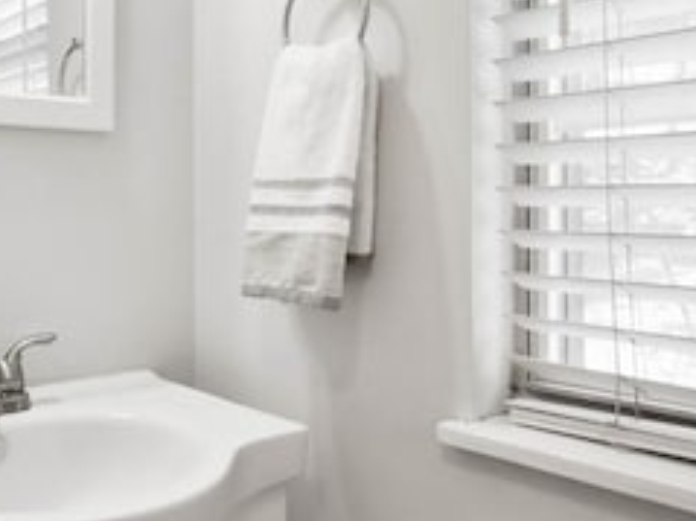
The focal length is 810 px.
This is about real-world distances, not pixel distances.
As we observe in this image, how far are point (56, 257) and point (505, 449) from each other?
2.33 ft

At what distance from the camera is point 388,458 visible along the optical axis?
44.8 inches

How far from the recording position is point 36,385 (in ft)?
3.92

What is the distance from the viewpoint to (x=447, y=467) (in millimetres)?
1071

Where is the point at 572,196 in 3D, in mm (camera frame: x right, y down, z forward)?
(245, -75, 988)

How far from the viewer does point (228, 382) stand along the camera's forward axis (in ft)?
4.48

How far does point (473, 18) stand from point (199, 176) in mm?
577

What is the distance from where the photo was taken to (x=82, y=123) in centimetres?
123

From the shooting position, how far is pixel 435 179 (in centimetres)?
107

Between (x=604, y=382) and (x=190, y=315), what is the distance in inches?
27.7

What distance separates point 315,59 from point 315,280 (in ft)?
1.02

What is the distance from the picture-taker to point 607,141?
3.13 feet

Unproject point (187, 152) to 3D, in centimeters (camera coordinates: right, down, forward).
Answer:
(-29, -19, 140)

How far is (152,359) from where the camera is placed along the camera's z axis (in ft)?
4.46

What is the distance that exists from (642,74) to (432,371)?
1.40 feet

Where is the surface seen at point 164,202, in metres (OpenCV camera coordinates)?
(-0.32, -0.10, 1.37)

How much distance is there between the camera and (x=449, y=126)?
3.46 feet

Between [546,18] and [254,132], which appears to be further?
[254,132]

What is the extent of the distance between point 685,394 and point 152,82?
3.00ft

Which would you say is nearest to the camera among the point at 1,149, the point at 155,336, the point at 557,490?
the point at 557,490

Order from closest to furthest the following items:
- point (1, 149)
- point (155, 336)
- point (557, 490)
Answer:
point (557, 490)
point (1, 149)
point (155, 336)

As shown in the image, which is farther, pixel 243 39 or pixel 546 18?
pixel 243 39

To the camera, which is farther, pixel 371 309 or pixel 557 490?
pixel 371 309
